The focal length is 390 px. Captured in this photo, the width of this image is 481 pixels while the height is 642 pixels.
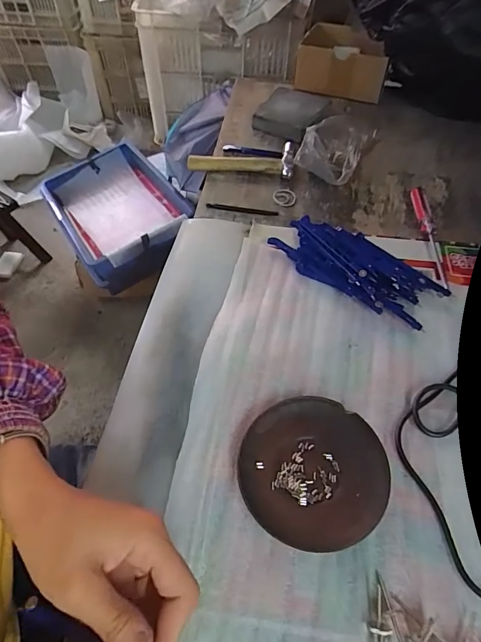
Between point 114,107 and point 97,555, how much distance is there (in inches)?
72.73

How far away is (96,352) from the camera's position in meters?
1.099

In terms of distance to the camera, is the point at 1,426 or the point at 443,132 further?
the point at 443,132

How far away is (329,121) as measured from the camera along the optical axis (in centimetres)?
58.8

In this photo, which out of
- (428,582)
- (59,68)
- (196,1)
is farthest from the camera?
(59,68)

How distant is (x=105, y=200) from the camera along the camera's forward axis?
1.121 metres

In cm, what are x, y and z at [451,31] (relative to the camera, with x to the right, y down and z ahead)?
(30.2, -41.6, 56.3)

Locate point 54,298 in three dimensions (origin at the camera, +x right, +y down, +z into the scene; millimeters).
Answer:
(-578, -71, 1218)

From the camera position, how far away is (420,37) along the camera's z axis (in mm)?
592

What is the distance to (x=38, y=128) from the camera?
1554 mm

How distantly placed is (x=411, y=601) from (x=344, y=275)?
0.286m

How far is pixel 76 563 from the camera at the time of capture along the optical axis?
0.691ft

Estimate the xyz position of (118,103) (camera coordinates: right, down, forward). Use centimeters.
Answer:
(-52.8, -94.3, 170.3)

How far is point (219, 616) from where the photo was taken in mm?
267

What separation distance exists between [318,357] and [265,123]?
0.421 metres

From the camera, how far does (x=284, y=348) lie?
38.1cm

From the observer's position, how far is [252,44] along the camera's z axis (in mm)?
1039

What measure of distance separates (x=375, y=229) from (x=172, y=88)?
2.882 feet

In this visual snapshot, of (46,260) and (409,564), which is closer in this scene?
(409,564)

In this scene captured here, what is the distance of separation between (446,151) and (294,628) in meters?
0.648

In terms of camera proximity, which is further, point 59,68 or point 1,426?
point 59,68

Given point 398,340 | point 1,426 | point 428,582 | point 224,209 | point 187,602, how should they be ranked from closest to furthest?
point 187,602 < point 1,426 < point 428,582 < point 398,340 < point 224,209

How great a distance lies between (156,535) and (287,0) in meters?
1.172
